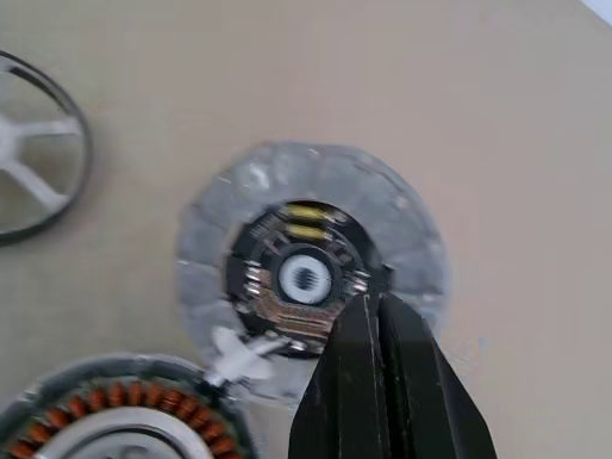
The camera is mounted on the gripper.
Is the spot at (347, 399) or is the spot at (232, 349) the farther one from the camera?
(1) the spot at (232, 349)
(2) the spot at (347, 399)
(1)
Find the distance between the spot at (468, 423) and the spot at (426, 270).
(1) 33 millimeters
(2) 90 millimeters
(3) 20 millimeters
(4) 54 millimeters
(2)
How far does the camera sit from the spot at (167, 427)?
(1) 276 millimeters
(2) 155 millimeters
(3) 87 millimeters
(2)
